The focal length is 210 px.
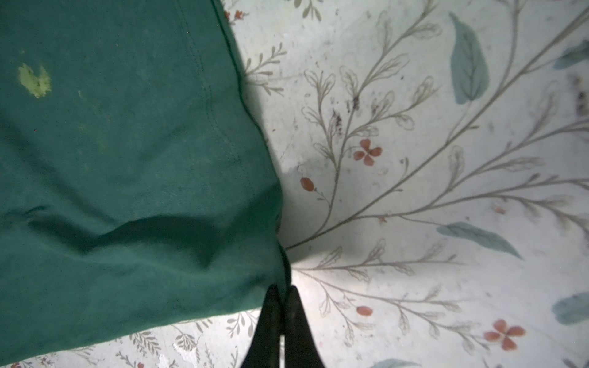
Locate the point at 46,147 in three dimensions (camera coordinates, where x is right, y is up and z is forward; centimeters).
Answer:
(-15.9, 2.0, 13.8)

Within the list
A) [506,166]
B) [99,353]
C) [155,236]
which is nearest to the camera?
[506,166]

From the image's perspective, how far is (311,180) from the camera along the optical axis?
110 millimetres

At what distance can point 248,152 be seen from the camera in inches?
4.46

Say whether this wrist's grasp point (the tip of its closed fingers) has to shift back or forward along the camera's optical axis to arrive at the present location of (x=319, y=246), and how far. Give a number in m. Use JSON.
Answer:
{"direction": "forward", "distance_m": 0.019}

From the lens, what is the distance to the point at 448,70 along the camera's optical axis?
89mm

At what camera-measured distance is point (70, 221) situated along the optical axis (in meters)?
0.140

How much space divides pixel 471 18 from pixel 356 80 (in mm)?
48

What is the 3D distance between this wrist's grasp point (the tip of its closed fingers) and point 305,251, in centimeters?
2.8

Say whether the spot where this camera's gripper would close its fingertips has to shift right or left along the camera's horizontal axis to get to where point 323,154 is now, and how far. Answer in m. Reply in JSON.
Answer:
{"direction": "right", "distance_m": 0.021}

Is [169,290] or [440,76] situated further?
[169,290]

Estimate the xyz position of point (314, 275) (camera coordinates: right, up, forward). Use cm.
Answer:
(1.7, -5.0, 11.6)

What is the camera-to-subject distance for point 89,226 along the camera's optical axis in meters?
0.136

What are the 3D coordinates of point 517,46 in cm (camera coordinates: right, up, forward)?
(9.3, 5.0, 8.3)

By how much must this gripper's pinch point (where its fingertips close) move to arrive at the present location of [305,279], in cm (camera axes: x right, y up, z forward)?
(1.3, -0.3, 2.4)

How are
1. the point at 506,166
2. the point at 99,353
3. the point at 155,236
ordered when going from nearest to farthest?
the point at 506,166
the point at 155,236
the point at 99,353

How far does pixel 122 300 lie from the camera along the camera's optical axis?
0.148m

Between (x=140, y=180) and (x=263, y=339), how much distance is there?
10.8 centimetres

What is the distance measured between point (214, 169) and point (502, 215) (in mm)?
140

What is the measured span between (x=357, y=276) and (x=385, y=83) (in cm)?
9.2

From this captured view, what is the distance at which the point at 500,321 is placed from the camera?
0.320ft

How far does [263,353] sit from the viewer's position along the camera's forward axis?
0.192 ft

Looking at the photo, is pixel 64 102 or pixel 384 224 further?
pixel 64 102

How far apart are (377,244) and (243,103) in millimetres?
98

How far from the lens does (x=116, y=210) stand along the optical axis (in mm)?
130

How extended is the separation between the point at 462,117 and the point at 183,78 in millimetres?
136
